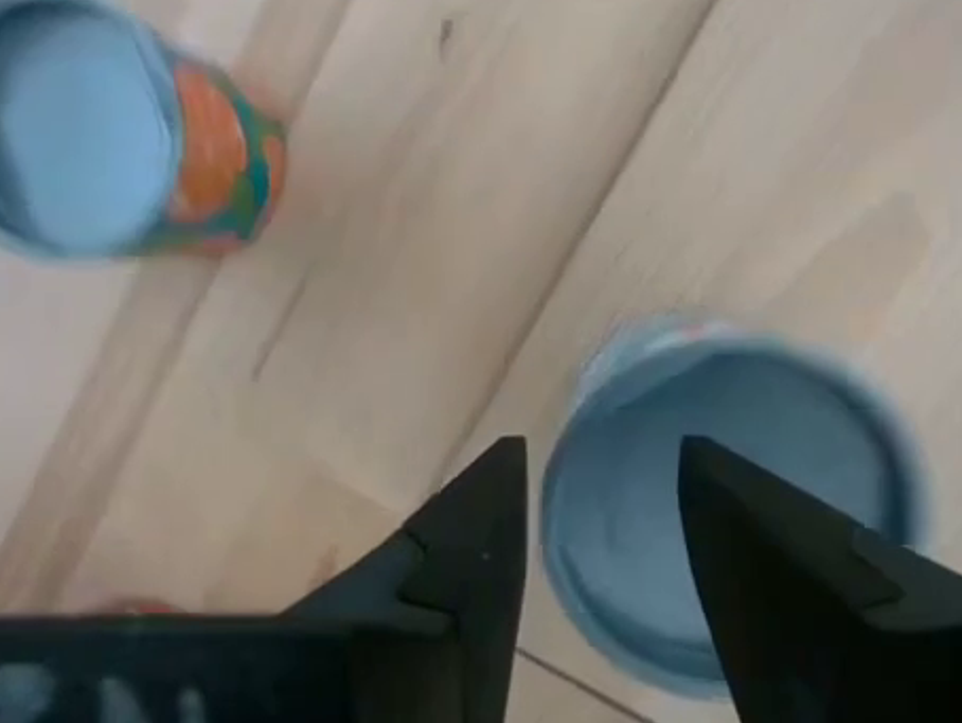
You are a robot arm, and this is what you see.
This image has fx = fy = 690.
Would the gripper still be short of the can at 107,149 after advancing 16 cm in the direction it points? No
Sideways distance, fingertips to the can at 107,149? 4.5 in to the left
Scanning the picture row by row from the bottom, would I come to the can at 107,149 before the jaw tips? No
